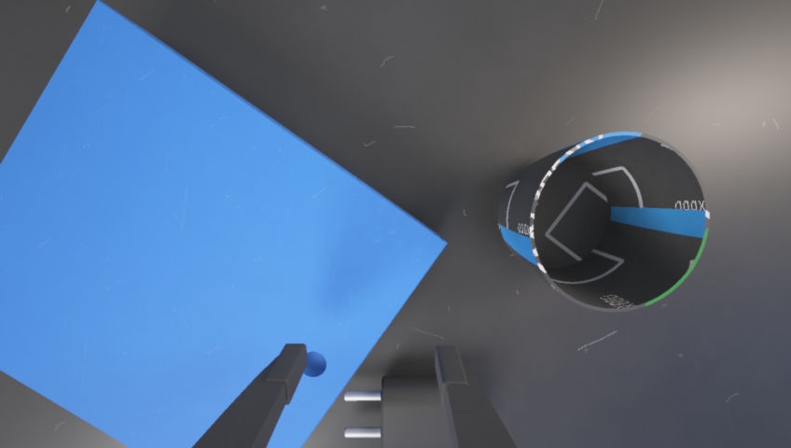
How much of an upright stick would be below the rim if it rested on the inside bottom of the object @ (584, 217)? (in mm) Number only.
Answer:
46
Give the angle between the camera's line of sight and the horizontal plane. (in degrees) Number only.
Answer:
84
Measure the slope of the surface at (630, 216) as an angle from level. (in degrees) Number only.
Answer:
83
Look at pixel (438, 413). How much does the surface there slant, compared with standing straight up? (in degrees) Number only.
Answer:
90
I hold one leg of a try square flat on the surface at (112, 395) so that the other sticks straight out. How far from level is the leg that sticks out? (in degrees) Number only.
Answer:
90
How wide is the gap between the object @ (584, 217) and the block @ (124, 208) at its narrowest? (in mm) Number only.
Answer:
27
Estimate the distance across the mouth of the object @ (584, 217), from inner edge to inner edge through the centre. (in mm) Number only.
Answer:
61
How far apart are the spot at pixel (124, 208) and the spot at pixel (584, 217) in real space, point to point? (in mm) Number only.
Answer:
203
